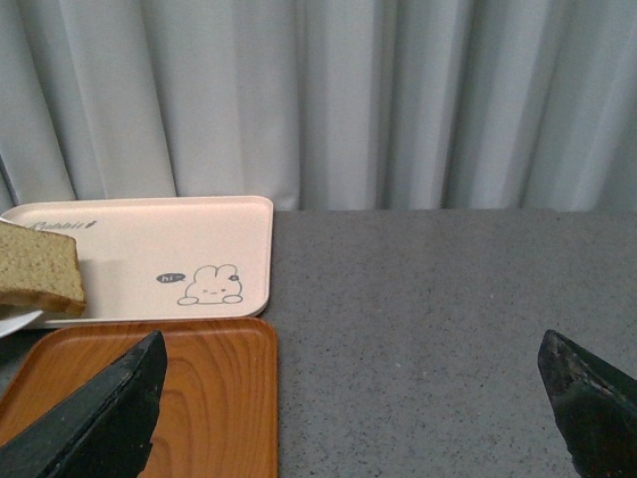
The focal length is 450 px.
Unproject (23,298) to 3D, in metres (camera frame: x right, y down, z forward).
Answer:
(-0.270, 0.055, 0.403)

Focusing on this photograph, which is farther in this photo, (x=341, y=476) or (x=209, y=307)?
(x=209, y=307)

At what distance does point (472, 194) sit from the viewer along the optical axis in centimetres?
66.8

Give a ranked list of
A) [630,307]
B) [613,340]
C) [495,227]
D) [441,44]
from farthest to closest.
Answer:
[495,227], [441,44], [630,307], [613,340]

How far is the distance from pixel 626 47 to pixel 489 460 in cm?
51.0

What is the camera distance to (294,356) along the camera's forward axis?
16.19 inches

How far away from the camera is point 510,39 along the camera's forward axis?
554 mm

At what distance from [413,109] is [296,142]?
0.163 m

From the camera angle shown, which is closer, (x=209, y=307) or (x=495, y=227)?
(x=209, y=307)

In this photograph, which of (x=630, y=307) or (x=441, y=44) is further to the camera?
(x=441, y=44)

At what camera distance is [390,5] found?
541 millimetres

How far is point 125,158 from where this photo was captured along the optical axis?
1.972 feet

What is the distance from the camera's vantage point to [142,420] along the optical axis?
0.086 metres

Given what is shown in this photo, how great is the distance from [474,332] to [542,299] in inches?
3.92

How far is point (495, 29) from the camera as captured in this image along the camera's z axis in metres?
0.562

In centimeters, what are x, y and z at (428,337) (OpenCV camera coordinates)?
(10.4, 9.4, 43.4)

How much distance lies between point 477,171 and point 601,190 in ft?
0.601

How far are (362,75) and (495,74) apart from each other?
17.2 cm

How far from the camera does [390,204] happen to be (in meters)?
0.689

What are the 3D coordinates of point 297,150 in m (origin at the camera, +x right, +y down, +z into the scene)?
(-0.029, -0.121, 0.621)

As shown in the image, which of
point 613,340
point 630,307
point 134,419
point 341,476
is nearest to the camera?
point 134,419

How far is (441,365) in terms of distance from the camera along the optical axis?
1.325 ft

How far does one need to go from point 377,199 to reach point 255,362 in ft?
1.142
